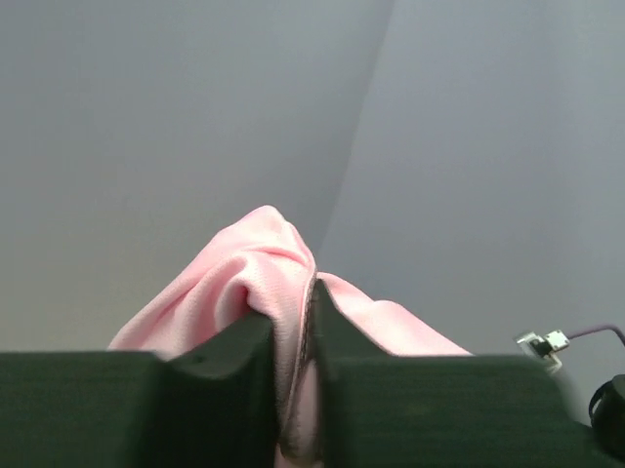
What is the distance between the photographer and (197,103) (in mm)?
583

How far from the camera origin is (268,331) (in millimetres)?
94

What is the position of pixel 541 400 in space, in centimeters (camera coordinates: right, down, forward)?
(1.8, 1.3, 3.1)

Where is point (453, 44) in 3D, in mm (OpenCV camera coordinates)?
(266, -373, 726)

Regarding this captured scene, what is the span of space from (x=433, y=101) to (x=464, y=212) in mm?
237

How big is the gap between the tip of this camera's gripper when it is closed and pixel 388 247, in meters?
0.793

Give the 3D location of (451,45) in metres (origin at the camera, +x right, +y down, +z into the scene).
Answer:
(0.263, -0.372, 0.729)

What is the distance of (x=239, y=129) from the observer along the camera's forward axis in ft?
2.173

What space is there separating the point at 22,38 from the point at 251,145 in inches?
14.03

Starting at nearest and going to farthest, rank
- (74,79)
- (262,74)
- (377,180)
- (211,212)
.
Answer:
(74,79) < (262,74) < (211,212) < (377,180)

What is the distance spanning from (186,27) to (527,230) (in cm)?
68.5

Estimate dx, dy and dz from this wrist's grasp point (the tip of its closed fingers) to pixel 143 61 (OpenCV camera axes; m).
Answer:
(-0.220, -0.251, 0.348)

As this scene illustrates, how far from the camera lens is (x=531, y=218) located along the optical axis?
730 millimetres

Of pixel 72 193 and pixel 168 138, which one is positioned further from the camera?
pixel 168 138

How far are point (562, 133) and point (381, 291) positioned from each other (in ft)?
1.665

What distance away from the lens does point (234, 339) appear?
0.284 ft

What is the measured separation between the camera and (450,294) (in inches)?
33.45

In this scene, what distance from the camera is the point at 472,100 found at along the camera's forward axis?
2.433 ft

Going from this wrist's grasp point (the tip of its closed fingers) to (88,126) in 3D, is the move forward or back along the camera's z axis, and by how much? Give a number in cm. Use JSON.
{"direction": "forward", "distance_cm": 33.9}

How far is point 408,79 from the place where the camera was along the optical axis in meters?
0.797

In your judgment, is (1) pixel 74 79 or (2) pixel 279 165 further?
(2) pixel 279 165

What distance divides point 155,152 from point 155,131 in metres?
0.034

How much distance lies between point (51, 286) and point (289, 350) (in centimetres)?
60.6

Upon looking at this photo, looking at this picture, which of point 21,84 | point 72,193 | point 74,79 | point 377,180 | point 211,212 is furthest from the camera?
point 377,180

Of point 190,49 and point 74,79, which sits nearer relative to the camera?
point 74,79

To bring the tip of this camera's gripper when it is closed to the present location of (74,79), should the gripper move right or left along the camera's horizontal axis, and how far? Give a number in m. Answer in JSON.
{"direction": "left", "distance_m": 0.282}

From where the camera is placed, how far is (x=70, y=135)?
0.479 metres
